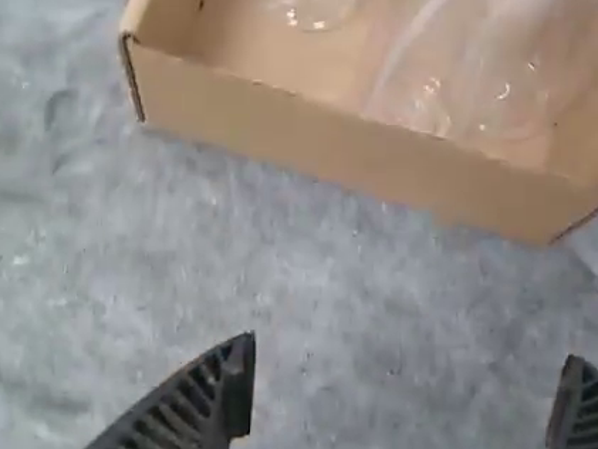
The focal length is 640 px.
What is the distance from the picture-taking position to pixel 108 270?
0.679 ft

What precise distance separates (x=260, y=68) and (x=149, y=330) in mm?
102

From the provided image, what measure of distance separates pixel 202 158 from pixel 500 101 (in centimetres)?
10.9

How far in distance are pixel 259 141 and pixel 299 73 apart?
0.042 meters

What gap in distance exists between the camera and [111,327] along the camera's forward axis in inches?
7.91

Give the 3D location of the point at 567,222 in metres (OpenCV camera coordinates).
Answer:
(0.085, -0.001, 0.199)

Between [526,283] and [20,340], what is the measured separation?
0.538 ft

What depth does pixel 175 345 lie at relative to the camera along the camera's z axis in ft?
0.659

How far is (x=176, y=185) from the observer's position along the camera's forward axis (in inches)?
8.59

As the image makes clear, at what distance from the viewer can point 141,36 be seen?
186 millimetres

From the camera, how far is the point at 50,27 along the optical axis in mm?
235

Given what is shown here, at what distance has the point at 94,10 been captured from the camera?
0.238 m

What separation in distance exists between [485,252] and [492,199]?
2.6 cm

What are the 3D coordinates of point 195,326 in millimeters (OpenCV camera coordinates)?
(-33, 32, 203)

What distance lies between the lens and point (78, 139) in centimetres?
22.1

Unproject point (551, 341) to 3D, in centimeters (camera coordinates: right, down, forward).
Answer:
(8.5, 3.9, 21.0)

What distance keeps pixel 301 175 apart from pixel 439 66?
6.6 centimetres

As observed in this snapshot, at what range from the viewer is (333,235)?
0.216m
